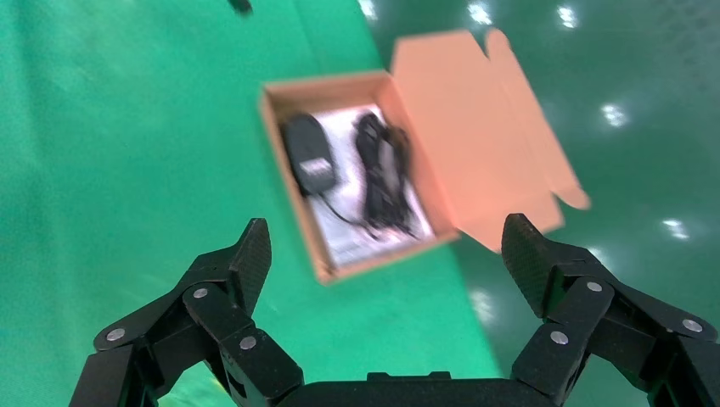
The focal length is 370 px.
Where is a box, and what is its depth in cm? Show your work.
Position in the image: (491, 170)
Endpoints: (393, 62), (452, 239)
Apparent size = sqrt((452 - 393)**2 + (239 - 62)**2) = 187 px
True size ~ 25.7 cm
Distance from the camera = focal length * true size / apparent size = 370 * 25.7 / 187 = 50.9 cm
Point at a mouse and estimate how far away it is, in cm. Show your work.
Position in the image: (306, 142)
Endpoints: (297, 115), (322, 193)
Apparent size = sqrt((322 - 297)**2 + (193 - 115)**2) = 82 px
True size ~ 10.8 cm
Distance from the camera = focal length * true size / apparent size = 370 * 10.8 / 82 = 48.7 cm
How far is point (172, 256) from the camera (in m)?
0.387
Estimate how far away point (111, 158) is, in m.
0.396
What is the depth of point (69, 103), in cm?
39.8
